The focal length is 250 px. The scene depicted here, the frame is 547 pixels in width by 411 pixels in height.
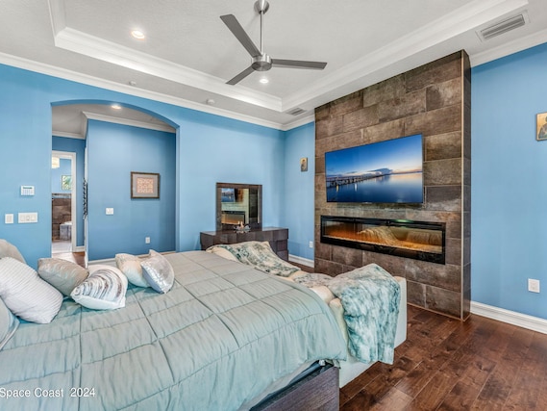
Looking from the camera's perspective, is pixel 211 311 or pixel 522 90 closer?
pixel 211 311

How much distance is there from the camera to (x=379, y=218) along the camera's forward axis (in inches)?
140

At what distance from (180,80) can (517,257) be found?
445 cm

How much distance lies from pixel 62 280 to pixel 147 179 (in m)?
4.22

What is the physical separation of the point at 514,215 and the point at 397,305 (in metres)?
1.88

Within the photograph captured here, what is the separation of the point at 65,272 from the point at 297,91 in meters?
3.87

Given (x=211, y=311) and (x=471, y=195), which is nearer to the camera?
(x=211, y=311)

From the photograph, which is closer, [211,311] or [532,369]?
[211,311]

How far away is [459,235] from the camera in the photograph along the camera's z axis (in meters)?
2.78

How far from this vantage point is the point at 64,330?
3.73 ft

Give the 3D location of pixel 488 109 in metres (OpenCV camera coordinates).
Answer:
(2.35, -1.05, 2.82)

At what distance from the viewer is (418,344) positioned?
2.29 metres

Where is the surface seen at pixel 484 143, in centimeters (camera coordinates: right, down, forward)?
(232, -68, 284)

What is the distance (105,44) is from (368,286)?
11.9 feet

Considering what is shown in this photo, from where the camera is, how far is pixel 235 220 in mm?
4736

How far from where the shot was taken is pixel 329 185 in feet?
13.7

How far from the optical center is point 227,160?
4.62 metres

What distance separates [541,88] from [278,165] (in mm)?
3823

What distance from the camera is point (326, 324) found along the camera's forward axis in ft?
4.88

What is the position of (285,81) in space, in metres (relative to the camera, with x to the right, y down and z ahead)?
(0.18, -1.85, 3.78)

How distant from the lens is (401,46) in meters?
2.90

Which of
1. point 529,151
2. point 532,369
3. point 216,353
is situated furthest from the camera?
point 529,151

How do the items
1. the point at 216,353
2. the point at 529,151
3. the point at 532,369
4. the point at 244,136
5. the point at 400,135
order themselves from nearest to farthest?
the point at 216,353 → the point at 532,369 → the point at 529,151 → the point at 400,135 → the point at 244,136
